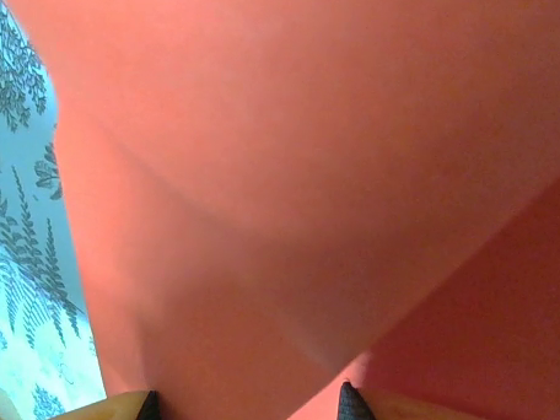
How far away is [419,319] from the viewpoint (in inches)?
3.15

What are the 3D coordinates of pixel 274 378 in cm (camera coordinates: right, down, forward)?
(-0.1, 3.6, 10.1)

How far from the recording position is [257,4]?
0.083 metres

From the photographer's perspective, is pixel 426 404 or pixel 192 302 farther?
pixel 192 302

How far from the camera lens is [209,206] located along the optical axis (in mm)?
103

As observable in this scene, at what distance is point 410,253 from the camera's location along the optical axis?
0.078 meters

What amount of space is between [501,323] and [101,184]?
0.338 feet

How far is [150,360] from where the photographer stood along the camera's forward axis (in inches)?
4.25

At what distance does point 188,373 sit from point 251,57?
0.222 ft

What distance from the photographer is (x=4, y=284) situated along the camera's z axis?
0.227 meters

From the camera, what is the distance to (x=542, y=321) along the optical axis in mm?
69

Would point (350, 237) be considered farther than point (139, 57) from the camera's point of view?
No

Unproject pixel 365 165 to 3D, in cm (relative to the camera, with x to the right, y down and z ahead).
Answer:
(1.3, -0.7, 7.8)

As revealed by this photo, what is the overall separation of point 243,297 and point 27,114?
109mm

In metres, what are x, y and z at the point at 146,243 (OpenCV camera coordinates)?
(-0.033, 0.008, 0.117)

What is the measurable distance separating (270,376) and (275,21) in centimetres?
7.0

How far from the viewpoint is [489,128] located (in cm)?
6.6

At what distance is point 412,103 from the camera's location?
0.231 feet

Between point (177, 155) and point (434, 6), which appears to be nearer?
point (434, 6)

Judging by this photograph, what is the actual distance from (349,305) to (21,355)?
0.738 feet
